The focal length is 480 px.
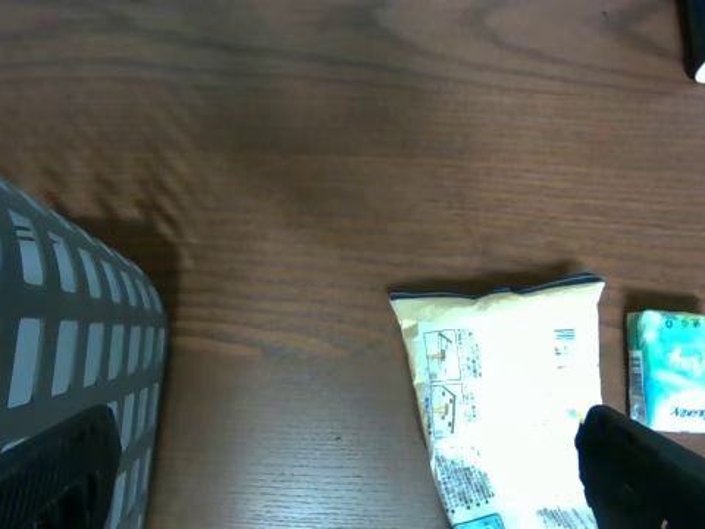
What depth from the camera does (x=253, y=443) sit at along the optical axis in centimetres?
31.3

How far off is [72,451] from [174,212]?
0.272m

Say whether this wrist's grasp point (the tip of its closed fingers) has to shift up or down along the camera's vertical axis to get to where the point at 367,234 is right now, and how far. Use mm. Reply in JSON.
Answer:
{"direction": "up", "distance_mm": 55}

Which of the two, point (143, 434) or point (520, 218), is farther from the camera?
point (520, 218)

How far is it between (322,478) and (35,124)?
32.3 cm

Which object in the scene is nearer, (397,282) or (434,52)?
(397,282)

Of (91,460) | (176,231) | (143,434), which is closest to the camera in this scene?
(91,460)

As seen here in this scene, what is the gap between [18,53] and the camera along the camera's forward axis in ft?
1.145

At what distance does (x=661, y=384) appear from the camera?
0.970 ft

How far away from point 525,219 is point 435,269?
74 millimetres

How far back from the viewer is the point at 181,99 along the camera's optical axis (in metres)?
0.347

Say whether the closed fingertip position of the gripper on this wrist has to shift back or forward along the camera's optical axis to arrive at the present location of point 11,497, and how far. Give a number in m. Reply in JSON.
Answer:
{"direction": "back", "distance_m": 0.026}

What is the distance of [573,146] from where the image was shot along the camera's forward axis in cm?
34.8

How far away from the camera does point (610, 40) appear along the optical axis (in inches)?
14.21

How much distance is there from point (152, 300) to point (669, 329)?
1.054 feet

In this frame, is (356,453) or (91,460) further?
(356,453)

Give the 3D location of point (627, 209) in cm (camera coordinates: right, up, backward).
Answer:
(19.7, 3.9, -34.2)

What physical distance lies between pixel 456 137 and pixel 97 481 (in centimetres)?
31.5

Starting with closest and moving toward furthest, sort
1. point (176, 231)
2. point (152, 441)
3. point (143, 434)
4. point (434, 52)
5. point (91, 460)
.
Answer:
point (91, 460) < point (143, 434) < point (152, 441) < point (176, 231) < point (434, 52)

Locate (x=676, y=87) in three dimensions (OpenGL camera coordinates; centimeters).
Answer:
(24.2, 13.2, -35.7)

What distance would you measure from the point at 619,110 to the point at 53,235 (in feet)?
1.215

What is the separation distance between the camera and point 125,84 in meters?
0.347

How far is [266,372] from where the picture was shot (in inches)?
12.58

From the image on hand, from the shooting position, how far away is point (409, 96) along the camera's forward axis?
1.151ft

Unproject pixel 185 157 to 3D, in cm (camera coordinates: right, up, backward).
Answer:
(-12.0, 7.6, -34.0)

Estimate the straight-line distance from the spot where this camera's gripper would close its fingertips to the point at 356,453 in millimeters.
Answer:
236

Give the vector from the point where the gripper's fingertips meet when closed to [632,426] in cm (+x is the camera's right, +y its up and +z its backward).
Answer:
(5.0, 0.6, 1.4)
